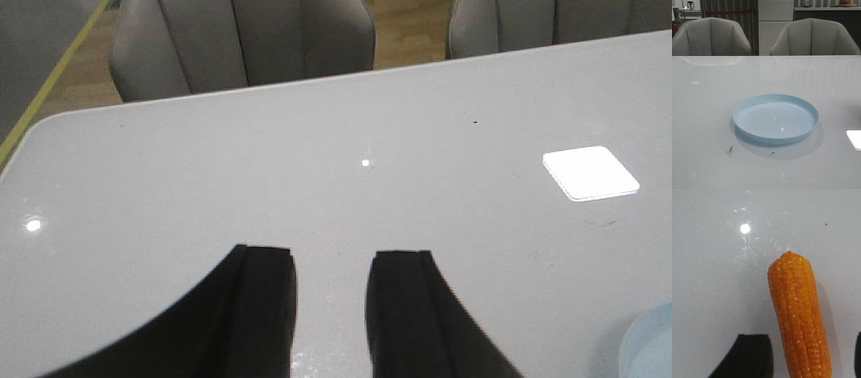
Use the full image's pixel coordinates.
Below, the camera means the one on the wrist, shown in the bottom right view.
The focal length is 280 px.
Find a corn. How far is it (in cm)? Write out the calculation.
Location: (800, 325)
Edge pixels: (781, 334), (823, 324)
Apparent span = sqrt((823 - 781)^2 + (334 - 324)^2) = 43 px
True span ≈ 3.9 cm
Depth = focal length * true span / apparent span = 280 * 3.9 / 43 = 25.4 cm
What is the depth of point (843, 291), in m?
0.293
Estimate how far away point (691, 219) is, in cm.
33.3
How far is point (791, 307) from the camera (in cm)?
24.8
